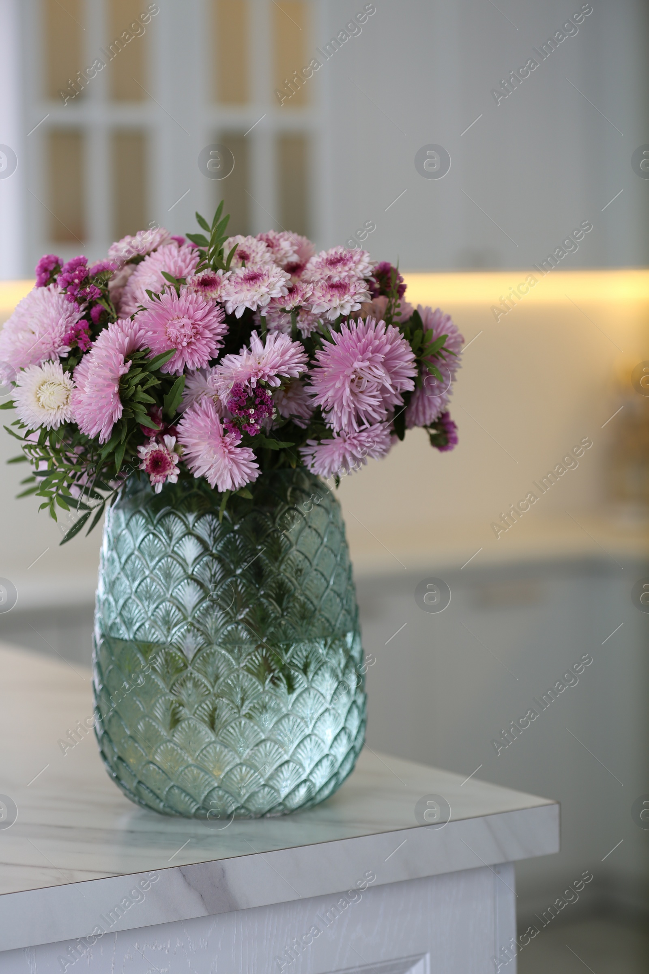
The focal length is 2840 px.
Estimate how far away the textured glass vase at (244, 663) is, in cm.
179.3
